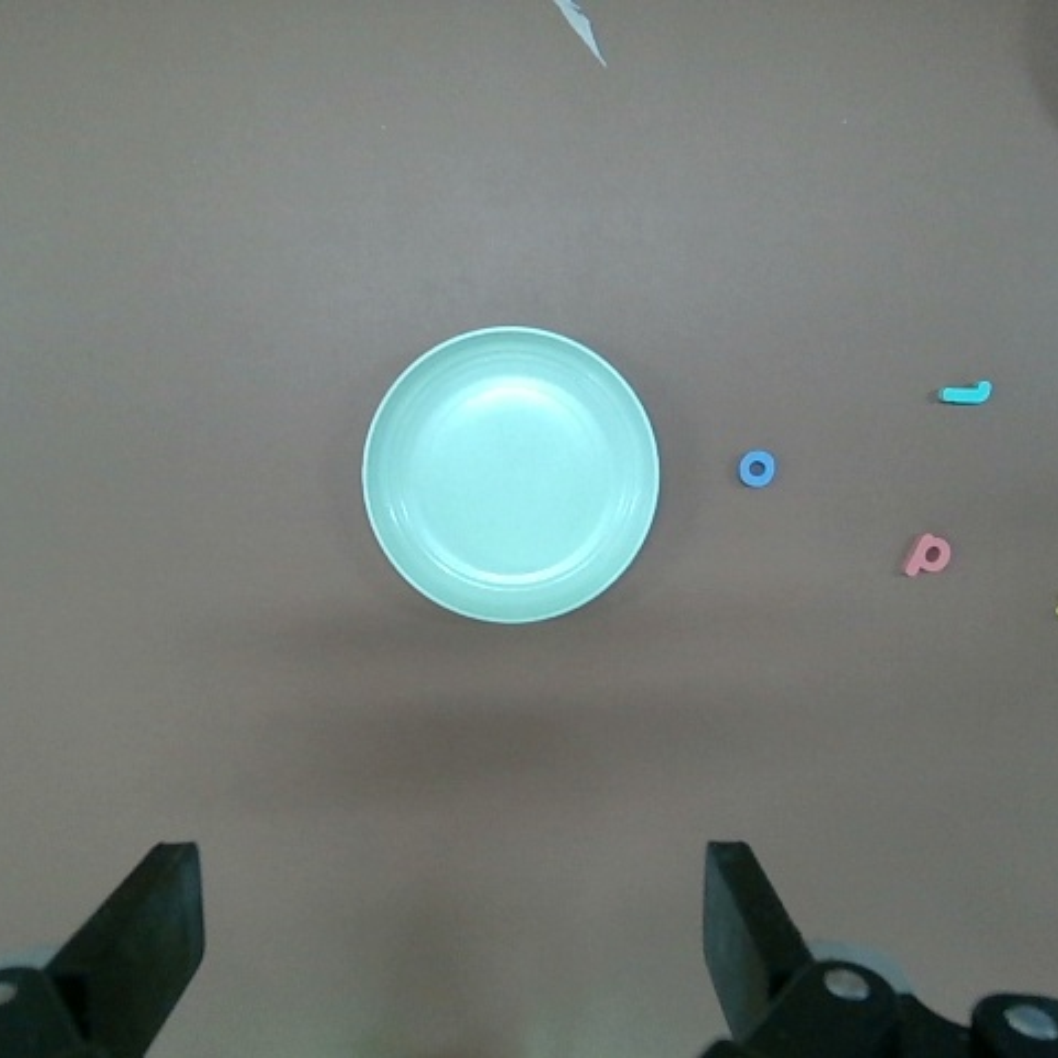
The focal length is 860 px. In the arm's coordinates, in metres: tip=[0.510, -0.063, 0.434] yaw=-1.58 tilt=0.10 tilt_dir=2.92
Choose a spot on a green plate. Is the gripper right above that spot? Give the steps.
Green plate: at (510, 474)
Where the gripper would land: (507, 513)
Error right in the image ≈ 0.003 m
Error up in the image ≈ 0.026 m
Image right, in the arm's axes = (cos(yaw), sin(yaw)) = (cos(-1.58), sin(-1.58)) = (-0.009, -1.000)
Image up, in the arm's axes = (-sin(yaw), cos(yaw)) = (1.000, -0.009)
Move = error right × image right + error up × image up = 0.003 × (-0.009, -1.000) + 0.026 × (1.000, -0.009) = (0.026, -0.003) m
Target = tip + move = (0.510, -0.063) + (0.026, -0.003) = (0.536, -0.066) m
Length of the move = √(0.026² + (-0.003)²) = 0.026 m
Lined up (within 0.02 m)? 0.026 ≥ 0.02, so no
